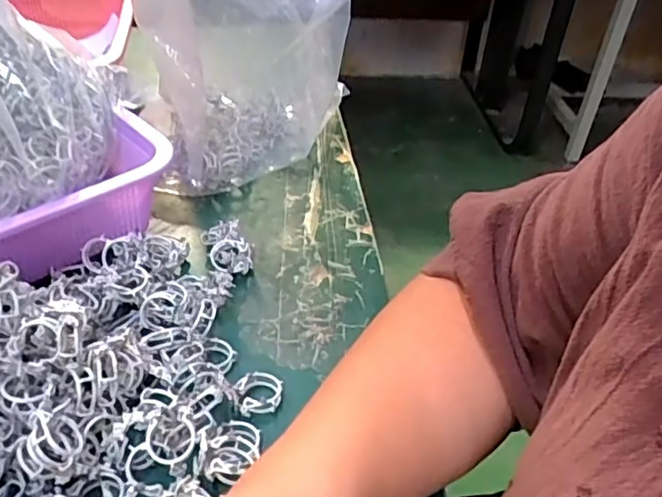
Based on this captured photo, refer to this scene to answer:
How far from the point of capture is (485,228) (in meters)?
0.307

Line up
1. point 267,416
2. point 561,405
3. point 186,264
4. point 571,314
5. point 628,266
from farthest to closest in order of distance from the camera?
point 186,264
point 267,416
point 571,314
point 561,405
point 628,266

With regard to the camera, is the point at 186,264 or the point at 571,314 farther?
the point at 186,264

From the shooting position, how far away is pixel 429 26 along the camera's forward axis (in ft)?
7.560

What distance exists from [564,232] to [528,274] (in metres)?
0.028

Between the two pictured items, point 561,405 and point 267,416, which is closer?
point 561,405

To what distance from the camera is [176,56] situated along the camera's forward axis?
1.381 ft

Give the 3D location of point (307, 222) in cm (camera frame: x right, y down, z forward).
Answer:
(-1.9, -2.1, 48.8)

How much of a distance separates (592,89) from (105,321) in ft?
7.311

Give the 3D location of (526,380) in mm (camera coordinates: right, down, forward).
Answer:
(97, 65, 299)

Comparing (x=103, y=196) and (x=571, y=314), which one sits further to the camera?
(x=103, y=196)

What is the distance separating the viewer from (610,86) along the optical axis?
90.06 inches

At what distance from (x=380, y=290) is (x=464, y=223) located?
4.86 inches

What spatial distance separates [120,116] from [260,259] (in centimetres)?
15.3

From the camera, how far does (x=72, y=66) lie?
43.0cm

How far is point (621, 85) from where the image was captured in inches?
93.19

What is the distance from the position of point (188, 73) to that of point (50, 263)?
0.542 feet

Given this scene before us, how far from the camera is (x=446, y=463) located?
286mm

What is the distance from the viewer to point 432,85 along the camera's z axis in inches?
100.73

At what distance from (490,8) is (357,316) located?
2439mm

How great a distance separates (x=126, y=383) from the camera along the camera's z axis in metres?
0.327

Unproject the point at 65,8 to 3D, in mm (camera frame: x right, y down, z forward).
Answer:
(-295, -265, 668)

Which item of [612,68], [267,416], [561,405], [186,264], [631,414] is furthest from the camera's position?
[612,68]
